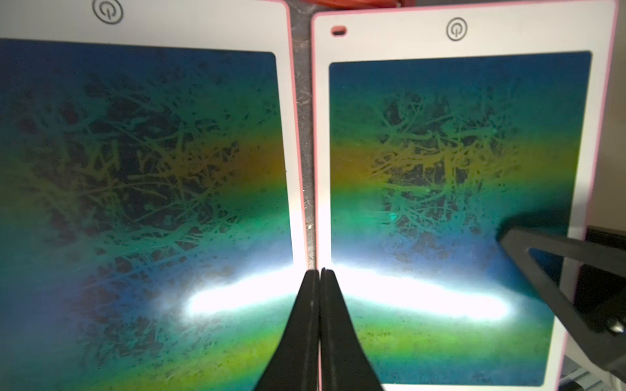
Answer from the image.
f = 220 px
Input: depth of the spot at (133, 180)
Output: 12.4 cm.
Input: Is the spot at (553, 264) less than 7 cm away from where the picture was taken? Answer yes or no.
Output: No.
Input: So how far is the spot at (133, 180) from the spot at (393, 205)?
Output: 16.0 cm.
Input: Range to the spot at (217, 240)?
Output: 14.3 cm.
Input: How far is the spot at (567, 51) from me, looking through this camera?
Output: 12.8 cm.
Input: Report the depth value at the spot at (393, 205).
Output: 14.9 cm.
